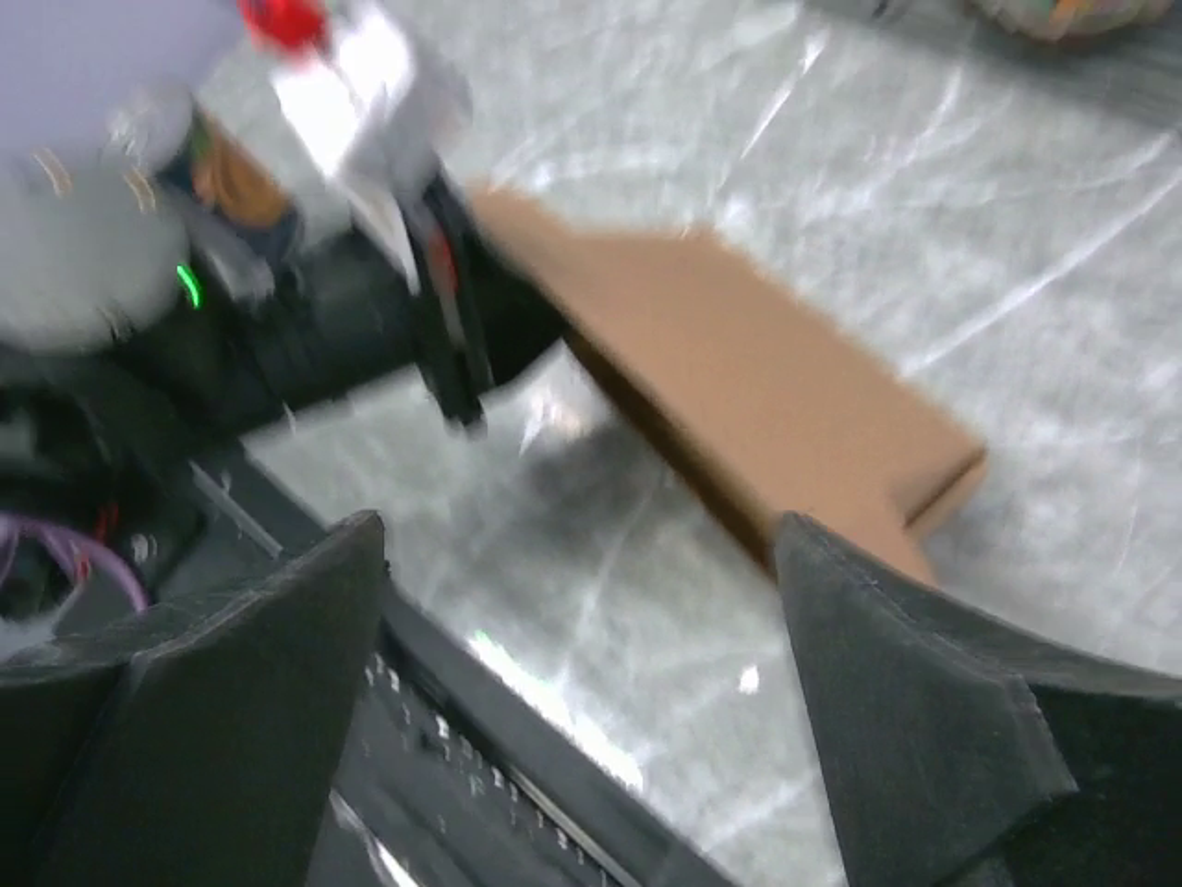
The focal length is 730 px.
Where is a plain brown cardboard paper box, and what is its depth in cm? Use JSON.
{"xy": [835, 438], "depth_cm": 26.8}
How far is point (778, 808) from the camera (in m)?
0.311
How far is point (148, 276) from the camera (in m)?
0.189
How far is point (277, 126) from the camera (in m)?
0.578
